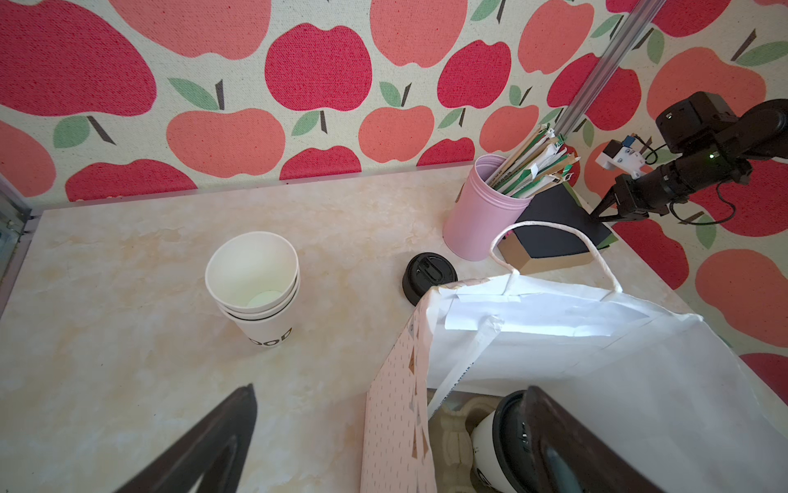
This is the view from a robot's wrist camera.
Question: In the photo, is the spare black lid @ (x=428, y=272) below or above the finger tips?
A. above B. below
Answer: A

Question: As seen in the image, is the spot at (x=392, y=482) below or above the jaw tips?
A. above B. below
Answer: B

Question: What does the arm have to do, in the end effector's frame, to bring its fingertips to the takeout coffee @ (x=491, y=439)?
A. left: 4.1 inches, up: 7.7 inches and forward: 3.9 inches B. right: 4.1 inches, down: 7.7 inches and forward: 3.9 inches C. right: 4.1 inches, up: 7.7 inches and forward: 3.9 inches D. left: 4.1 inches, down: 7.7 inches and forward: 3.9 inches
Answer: B

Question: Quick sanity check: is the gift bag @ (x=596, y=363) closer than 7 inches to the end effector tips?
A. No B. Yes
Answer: A

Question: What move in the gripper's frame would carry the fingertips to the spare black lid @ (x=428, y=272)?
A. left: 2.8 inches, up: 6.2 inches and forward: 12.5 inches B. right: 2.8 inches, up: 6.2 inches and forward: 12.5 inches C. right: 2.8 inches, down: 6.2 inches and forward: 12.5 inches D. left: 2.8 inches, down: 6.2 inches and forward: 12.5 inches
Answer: C

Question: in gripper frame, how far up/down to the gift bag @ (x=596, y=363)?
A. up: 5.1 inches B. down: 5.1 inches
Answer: B

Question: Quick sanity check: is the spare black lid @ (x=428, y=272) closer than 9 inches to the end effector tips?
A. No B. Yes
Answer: A

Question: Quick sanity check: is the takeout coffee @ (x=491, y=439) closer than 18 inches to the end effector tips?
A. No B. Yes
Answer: B

